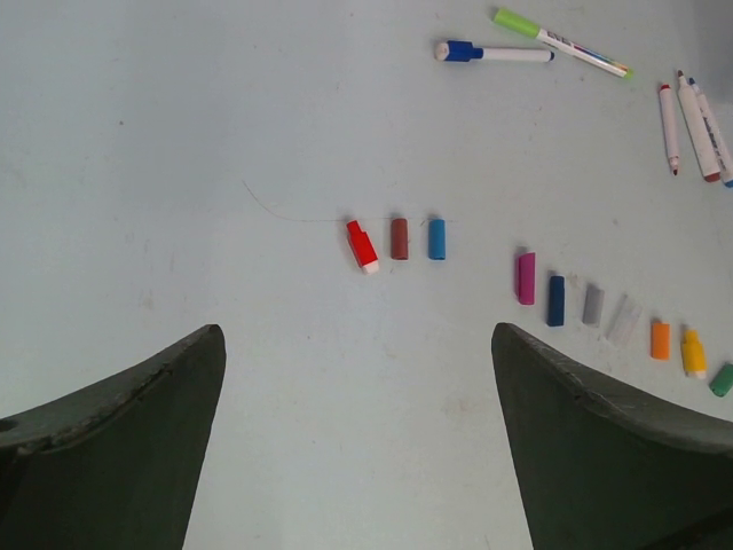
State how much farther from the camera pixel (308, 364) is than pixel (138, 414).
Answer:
Roughly 259 millimetres farther from the camera.
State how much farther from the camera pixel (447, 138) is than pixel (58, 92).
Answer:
Roughly 64 millimetres farther from the camera.
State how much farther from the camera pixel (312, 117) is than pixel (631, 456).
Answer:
Roughly 307 millimetres farther from the camera.
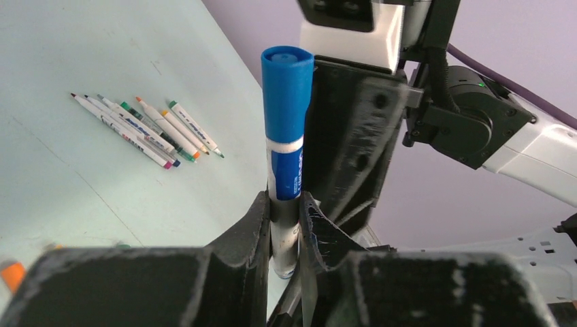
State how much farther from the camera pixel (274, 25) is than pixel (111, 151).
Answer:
Roughly 317 millimetres farther from the camera.
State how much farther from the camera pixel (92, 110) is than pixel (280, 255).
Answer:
Roughly 180 millimetres farther from the camera.
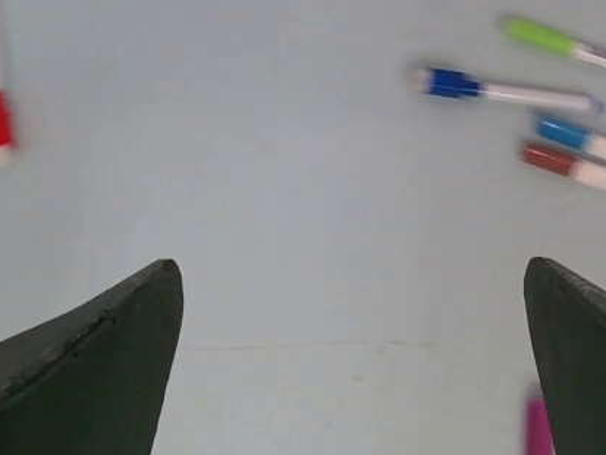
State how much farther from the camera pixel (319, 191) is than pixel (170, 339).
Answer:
Roughly 206 millimetres farther from the camera.
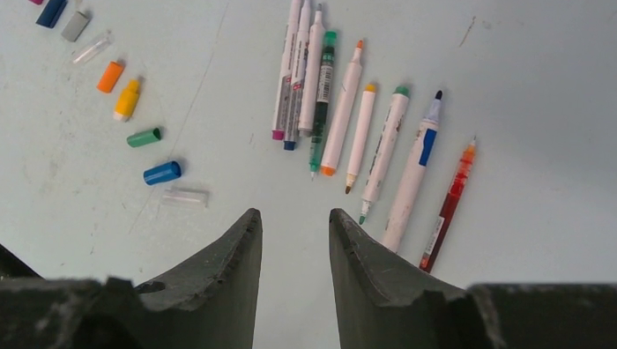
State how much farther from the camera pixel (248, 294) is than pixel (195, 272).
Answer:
Roughly 35 millimetres farther from the camera.
